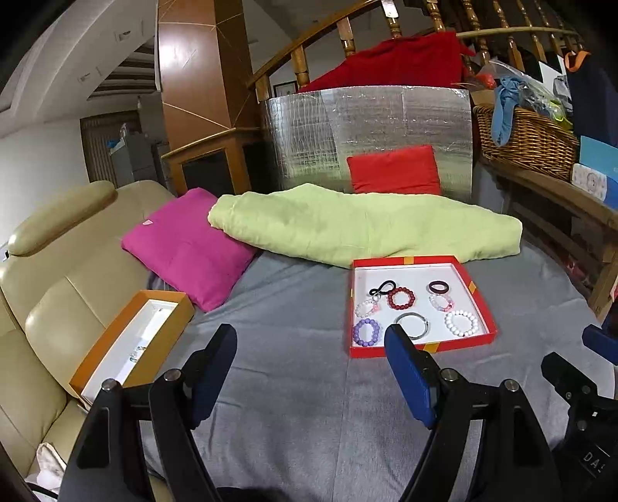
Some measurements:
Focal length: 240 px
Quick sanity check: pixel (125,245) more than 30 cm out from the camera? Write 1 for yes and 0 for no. 1
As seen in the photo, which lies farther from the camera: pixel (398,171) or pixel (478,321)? pixel (398,171)
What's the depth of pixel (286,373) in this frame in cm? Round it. 36
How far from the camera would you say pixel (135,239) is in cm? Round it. 56
